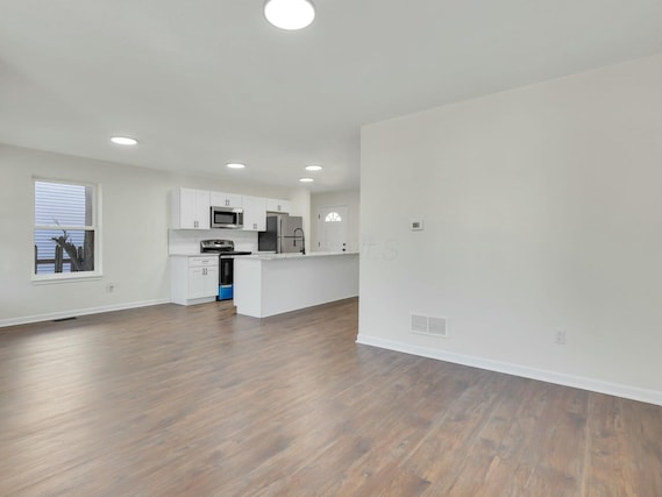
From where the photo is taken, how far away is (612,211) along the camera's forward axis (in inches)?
105

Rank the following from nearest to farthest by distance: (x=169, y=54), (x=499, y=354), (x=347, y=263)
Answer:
1. (x=169, y=54)
2. (x=499, y=354)
3. (x=347, y=263)

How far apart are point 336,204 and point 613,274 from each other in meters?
6.95

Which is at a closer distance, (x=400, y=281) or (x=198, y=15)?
(x=198, y=15)

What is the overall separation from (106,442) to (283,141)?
11.9ft

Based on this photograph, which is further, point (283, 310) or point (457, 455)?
point (283, 310)

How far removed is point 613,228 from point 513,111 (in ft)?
3.93

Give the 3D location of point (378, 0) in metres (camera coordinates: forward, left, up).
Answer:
(1.93, -0.25, 1.32)

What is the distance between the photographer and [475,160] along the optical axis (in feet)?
10.7

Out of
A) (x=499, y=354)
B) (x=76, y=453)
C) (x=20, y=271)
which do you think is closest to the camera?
(x=76, y=453)

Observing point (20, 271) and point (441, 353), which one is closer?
point (441, 353)

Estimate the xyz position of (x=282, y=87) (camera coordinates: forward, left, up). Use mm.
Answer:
(2985, 405, 1327)

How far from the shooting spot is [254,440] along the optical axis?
80.7 inches

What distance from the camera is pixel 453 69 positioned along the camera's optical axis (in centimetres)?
269

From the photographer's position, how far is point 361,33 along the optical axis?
7.27ft

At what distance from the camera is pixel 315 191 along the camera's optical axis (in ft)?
30.2

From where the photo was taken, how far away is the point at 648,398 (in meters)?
2.56

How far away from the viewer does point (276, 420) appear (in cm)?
228

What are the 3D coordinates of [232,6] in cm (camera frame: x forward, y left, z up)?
(195, 54, 131)

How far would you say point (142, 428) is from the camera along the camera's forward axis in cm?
216

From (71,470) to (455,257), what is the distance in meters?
3.07

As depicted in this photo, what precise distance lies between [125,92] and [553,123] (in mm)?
3519

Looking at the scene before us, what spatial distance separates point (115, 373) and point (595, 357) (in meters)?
3.83
